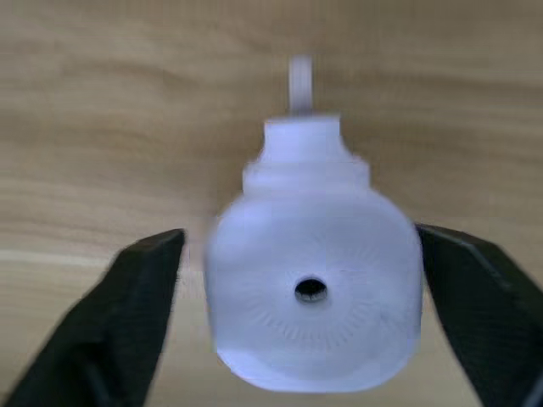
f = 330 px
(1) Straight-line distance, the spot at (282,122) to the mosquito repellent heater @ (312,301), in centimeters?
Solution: 4.7 cm
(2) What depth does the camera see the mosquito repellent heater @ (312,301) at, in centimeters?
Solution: 8.3 cm
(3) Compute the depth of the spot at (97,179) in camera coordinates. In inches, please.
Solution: 5.1 in
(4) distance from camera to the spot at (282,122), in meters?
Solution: 0.087 m
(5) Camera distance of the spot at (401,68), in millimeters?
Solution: 106 mm
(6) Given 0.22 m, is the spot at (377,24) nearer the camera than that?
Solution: yep
